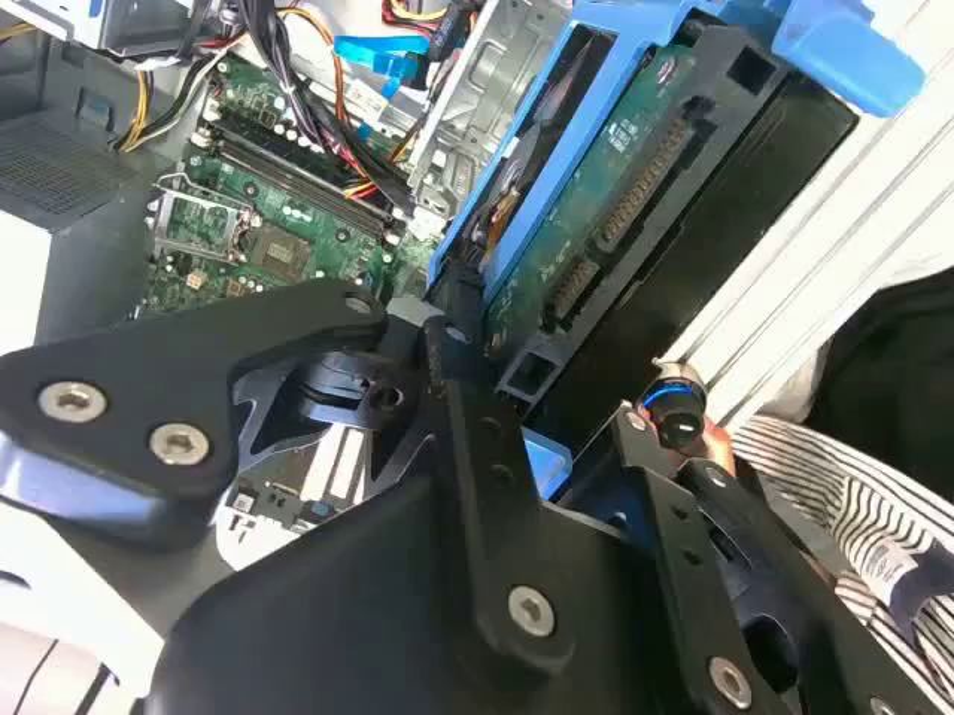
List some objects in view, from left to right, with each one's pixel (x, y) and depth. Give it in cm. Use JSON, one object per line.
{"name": "green motherboard", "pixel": [263, 213], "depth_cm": 45.7}
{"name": "blue plastic clip", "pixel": [550, 462], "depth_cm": 12.1}
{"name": "green motherboard", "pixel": [614, 180], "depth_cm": 10.6}

